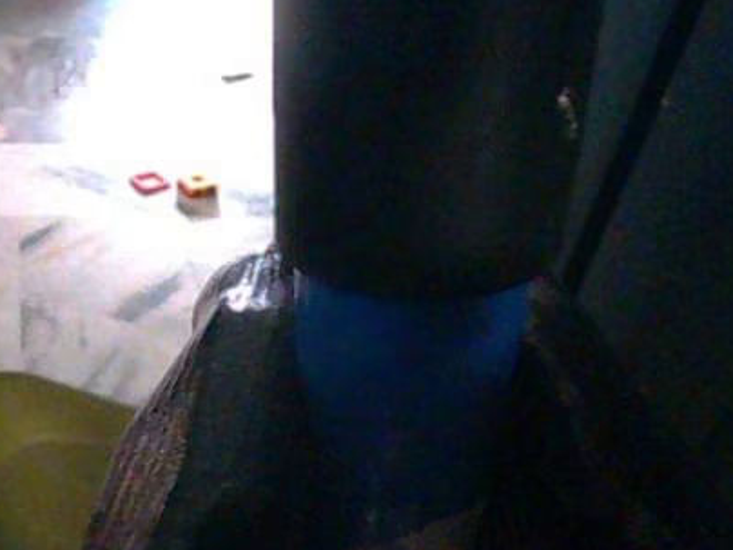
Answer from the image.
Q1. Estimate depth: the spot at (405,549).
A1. 7.6cm

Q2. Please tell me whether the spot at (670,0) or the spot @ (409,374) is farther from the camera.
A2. the spot at (670,0)

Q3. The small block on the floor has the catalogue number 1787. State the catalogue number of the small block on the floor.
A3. Catalogue number 1787

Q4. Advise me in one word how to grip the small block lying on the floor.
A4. Gently

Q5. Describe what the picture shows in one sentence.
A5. A dark, blurry close-up of a black and blue rounded object fills much of the view, with a brightly lit pale floor to the left holding a small red square ring and a yellow and red block.

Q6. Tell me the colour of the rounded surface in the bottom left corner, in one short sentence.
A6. It is olive green.

